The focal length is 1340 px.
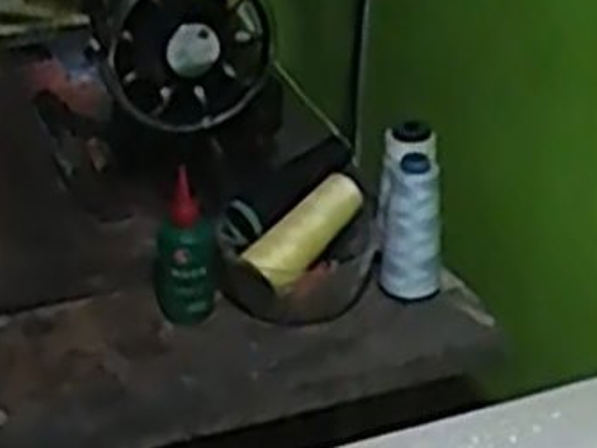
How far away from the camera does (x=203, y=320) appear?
3.323 feet

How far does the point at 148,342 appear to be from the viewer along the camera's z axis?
39.70 inches

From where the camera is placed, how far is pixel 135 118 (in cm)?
108.2

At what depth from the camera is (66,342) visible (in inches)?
39.51

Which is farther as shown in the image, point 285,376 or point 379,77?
point 379,77

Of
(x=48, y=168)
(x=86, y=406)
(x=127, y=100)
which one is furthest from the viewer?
(x=48, y=168)

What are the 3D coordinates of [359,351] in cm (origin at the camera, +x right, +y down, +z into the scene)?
(4.6, 9.6, 101.3)

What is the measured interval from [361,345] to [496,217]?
0.170m

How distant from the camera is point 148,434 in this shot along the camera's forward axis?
93.5 centimetres

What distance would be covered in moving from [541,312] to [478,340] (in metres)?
0.054

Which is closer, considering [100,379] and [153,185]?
[100,379]

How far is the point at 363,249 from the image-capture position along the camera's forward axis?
1063 millimetres

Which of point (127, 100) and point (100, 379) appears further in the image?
point (127, 100)

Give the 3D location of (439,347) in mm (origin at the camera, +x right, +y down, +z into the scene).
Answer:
(106, 93, 1010)

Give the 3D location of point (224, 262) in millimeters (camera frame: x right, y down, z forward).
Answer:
(-58, 30, 1051)

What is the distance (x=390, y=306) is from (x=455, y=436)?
0.190 meters

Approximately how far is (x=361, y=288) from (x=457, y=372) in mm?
107

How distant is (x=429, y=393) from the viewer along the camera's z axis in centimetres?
99.5

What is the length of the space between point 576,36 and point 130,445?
1.434ft

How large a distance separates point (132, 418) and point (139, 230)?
22.2cm

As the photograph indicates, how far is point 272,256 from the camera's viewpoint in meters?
1.034

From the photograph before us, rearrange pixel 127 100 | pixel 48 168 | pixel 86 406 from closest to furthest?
pixel 86 406 < pixel 127 100 < pixel 48 168

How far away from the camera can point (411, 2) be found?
1.178m
